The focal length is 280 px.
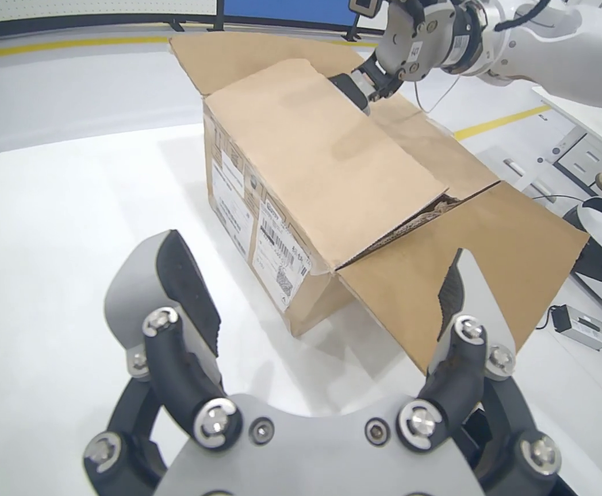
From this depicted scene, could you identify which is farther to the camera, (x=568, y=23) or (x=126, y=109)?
(x=126, y=109)

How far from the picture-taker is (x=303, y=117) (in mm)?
279

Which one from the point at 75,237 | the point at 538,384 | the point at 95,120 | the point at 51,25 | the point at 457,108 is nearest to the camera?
the point at 75,237

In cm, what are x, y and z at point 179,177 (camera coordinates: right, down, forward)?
(-18.5, -10.7, 42.2)

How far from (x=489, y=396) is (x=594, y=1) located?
6218mm

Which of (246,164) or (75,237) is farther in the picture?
(75,237)

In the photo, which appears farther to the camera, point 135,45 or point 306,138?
point 135,45

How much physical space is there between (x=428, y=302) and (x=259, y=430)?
0.525 feet

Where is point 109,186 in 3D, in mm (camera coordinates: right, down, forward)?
(-267, -85, 387)

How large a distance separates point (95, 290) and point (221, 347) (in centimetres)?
15.6

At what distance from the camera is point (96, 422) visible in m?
0.255

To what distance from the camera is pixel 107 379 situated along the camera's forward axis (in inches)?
10.81

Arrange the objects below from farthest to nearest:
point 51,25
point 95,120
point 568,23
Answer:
point 51,25
point 95,120
point 568,23

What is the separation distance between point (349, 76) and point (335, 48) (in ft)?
0.695

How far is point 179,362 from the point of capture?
7.4 centimetres

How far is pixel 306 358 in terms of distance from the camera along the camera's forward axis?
1.081 feet

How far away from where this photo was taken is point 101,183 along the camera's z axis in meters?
0.388

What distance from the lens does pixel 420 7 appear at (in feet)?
0.662

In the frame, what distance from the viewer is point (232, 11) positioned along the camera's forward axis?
78.75 inches

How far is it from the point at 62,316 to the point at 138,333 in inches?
11.57

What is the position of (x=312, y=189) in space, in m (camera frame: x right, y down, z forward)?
(0.011, -0.052, 0.242)

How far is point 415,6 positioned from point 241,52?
0.227 metres

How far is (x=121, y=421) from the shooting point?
2.94 inches
